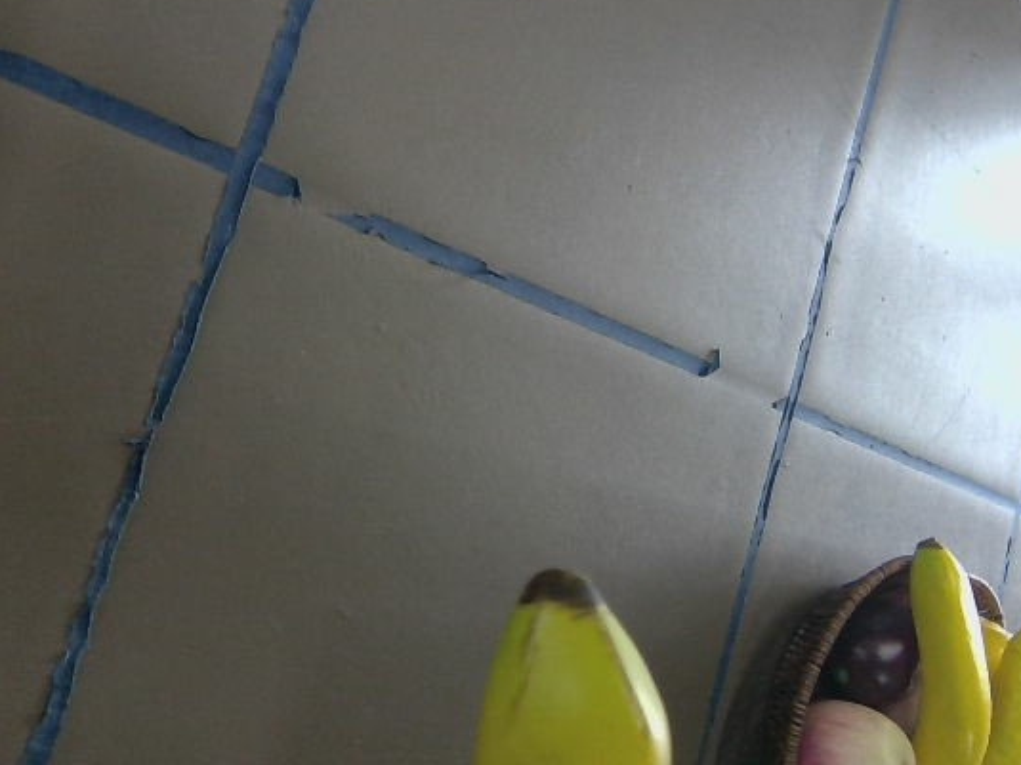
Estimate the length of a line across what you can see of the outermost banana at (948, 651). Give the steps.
Physical span ≈ 3.9 cm
Opposite edges: (921, 651), (984, 651)
Span in the image = 984 − 921 = 63 px
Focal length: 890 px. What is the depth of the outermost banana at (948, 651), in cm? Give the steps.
Depth = focal length × physical span ÷ span in the image = 890 × 3.9 ÷ 63 = 55.1 cm
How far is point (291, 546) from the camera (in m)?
0.367
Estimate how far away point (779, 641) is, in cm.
59.3
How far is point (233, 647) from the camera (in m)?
0.355
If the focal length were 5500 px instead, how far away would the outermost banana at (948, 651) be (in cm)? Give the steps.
Depth = focal length × physical span ÷ span in the image = 5500 × 3.9 ÷ 63 = 340.5 cm
